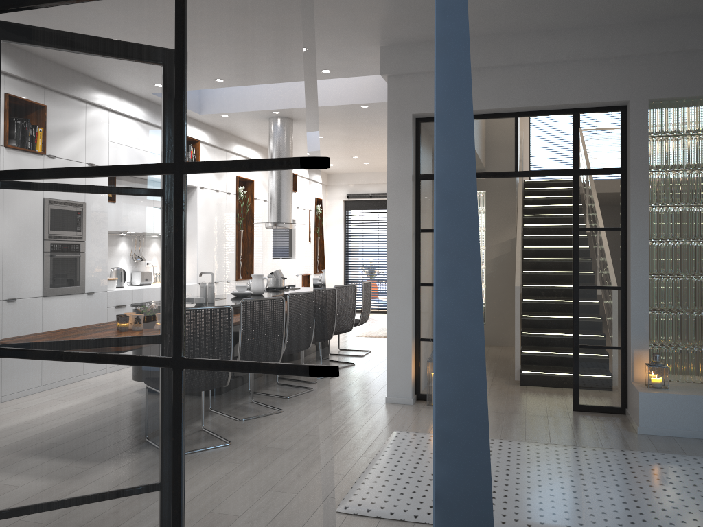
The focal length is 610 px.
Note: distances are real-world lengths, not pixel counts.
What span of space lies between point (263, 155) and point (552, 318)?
20.8 ft

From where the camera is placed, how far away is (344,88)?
7.94m

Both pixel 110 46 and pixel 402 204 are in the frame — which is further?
pixel 402 204

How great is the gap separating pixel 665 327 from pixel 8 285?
5015mm

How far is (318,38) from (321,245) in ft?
14.6

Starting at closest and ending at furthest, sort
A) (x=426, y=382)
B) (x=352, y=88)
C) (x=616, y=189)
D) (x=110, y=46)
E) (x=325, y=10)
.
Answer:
1. (x=110, y=46)
2. (x=325, y=10)
3. (x=616, y=189)
4. (x=426, y=382)
5. (x=352, y=88)

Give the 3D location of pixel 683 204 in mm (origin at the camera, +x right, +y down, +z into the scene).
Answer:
(2789, -359, 5114)

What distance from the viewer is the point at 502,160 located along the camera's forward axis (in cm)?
562

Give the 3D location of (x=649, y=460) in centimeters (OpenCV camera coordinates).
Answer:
(199, 142, 406)

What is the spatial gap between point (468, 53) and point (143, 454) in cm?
134

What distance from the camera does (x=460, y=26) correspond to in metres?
1.52

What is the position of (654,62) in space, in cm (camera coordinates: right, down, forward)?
(254, -155, 510)

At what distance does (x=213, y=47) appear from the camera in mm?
1583

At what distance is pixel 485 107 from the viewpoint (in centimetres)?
549

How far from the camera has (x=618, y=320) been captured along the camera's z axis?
210 inches

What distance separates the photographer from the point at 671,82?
199 inches

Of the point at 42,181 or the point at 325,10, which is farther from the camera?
the point at 325,10

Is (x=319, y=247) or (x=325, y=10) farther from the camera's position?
(x=325, y=10)

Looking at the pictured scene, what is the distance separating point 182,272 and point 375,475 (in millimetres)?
2620

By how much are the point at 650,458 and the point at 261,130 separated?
381cm

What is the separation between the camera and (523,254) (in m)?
8.74

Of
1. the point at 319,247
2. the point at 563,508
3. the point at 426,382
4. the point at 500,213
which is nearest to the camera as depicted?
the point at 319,247

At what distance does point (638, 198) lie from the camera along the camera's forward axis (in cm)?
512
